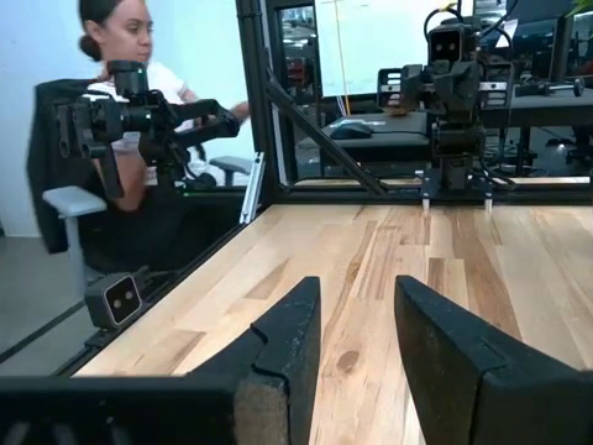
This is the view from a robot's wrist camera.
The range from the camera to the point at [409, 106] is 0.552m.
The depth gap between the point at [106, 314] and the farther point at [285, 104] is 0.336m.
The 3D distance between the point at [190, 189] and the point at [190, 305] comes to 0.489m.
